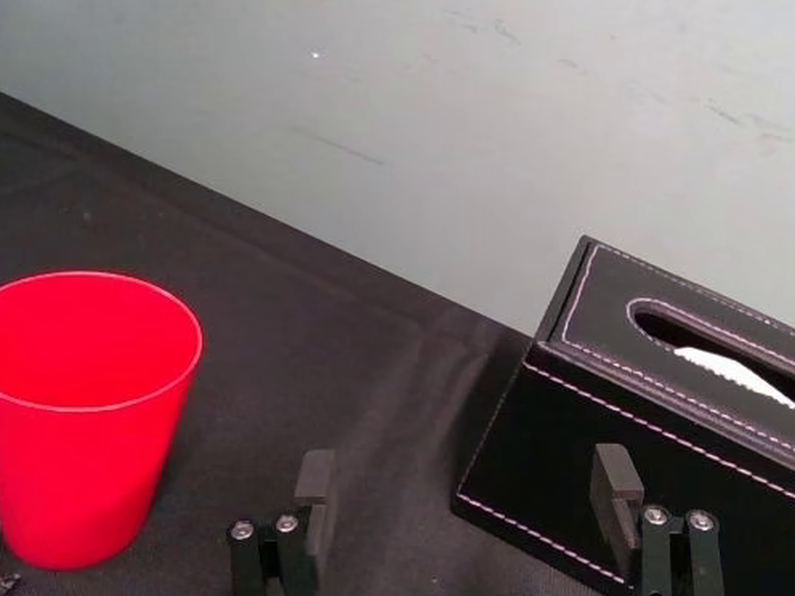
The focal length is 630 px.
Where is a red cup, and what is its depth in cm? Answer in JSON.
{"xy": [74, 414], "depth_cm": 15.7}
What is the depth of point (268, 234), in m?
0.42
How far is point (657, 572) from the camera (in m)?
0.14
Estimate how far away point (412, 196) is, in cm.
72.7
